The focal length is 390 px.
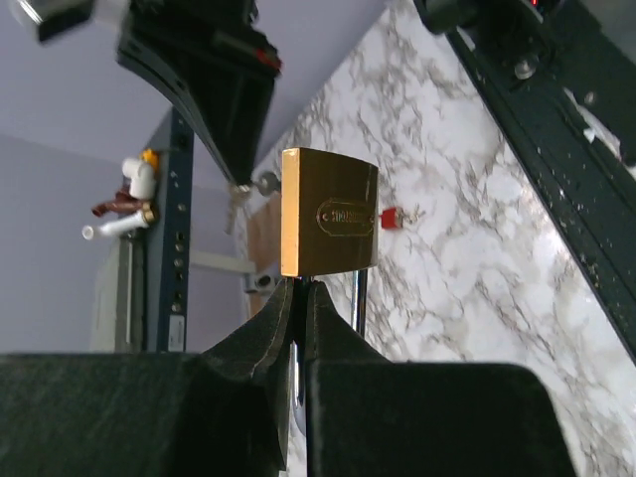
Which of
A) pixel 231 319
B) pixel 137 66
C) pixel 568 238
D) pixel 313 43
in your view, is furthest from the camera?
pixel 231 319

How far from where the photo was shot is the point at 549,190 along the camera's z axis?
461 mm

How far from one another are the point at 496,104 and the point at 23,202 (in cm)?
90.9

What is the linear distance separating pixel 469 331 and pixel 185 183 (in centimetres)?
48.3

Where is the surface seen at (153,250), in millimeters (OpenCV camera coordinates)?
(-257, 12, 595)

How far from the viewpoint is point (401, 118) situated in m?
0.667

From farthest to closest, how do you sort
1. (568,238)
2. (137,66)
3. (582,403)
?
(568,238), (582,403), (137,66)

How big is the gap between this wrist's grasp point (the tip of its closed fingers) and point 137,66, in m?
0.212

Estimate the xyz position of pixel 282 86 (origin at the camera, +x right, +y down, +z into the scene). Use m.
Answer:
(-0.088, -0.361, 0.896)

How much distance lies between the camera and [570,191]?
17.28 inches

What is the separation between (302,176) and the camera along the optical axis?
13.7 centimetres

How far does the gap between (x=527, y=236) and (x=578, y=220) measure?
0.056m

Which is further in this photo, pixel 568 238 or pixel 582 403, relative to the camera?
pixel 568 238

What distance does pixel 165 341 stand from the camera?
0.526 m

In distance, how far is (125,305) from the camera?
548 millimetres

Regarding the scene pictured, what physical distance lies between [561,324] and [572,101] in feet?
0.846

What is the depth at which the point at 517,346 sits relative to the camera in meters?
0.454

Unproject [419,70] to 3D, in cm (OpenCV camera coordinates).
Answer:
(16.8, -29.3, 65.4)

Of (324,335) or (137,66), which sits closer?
(324,335)

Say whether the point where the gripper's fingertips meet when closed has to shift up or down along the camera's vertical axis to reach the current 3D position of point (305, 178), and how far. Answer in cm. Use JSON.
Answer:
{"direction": "up", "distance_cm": 4.2}

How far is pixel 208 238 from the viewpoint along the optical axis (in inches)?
41.27

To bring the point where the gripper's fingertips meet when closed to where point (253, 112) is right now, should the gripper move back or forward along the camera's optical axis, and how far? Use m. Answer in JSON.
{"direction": "forward", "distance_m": 0.137}

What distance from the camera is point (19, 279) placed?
0.726m

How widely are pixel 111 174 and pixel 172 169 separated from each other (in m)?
0.438

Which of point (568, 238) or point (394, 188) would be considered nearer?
point (568, 238)

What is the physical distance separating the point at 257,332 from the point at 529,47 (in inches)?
22.29

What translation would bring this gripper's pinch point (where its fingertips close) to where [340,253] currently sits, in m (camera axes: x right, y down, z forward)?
(0.014, -0.015, 0.002)
